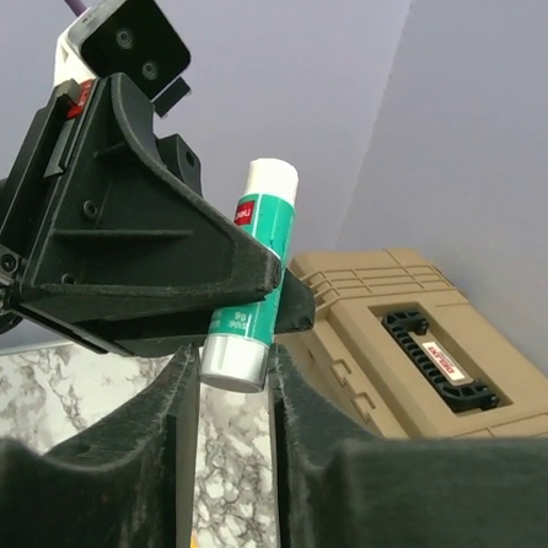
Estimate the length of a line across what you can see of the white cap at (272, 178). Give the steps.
Physical span ≈ 1.7 cm
Opposite edges: (249, 174), (298, 184)
Span in the image = √((298 − 249)² + (184 − 174)²) = 50 px
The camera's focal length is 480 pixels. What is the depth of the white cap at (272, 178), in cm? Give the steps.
Depth = focal length × physical span / span in the image = 480 × 1.7 / 50 = 16.3 cm
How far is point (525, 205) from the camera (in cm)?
59.5
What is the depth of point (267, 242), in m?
0.146
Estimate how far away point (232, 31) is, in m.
0.607
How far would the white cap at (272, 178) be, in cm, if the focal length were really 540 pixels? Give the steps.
Depth = focal length × physical span / span in the image = 540 × 1.7 / 50 = 18.4 cm
